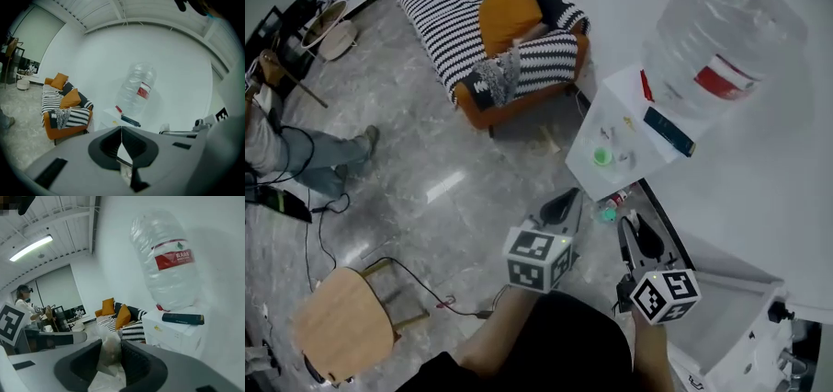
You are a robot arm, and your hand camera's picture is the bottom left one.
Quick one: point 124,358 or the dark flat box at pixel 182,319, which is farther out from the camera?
That would be the dark flat box at pixel 182,319.
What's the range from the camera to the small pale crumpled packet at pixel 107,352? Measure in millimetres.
87 mm from the camera.
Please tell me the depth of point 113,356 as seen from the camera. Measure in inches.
The camera is 3.4 in from point 113,356.
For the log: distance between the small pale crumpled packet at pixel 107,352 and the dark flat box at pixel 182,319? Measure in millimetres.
About 319 mm apart.
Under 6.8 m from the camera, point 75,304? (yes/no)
yes
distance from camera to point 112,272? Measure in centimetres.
I'd say 177.6 cm.
